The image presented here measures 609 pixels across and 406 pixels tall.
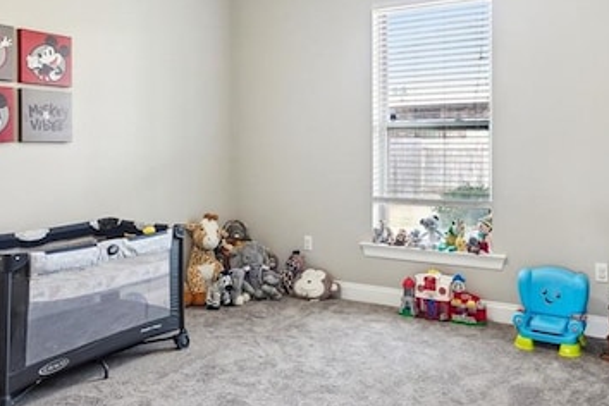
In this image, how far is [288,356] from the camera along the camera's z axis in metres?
3.11

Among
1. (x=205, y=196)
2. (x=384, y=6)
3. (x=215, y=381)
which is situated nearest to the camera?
(x=215, y=381)

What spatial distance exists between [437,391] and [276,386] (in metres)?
0.78

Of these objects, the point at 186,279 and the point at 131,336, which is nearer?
the point at 131,336

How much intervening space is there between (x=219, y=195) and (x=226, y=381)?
1974 mm

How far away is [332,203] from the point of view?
4175 millimetres

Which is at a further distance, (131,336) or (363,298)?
(363,298)

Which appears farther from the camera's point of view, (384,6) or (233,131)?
(233,131)

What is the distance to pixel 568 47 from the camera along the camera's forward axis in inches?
122

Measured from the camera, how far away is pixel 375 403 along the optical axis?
2.53m

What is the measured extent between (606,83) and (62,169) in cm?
330

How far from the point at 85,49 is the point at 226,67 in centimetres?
127

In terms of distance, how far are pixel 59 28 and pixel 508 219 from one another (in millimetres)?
3028

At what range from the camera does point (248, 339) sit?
3.40 meters

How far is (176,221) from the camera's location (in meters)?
4.20

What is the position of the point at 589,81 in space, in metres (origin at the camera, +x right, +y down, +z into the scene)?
(1.72, -0.73, 3.05)

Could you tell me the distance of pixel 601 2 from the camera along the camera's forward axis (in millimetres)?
2956

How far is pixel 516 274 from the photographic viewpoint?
3.44m

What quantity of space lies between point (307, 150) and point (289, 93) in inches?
18.9

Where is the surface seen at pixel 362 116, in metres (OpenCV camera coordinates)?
(0.44, -0.65, 3.96)

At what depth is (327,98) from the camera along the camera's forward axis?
4.10 metres

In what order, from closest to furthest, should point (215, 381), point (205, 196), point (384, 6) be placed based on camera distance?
point (215, 381)
point (384, 6)
point (205, 196)

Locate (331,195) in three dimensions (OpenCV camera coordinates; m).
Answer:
(0.22, -0.07, 4.18)
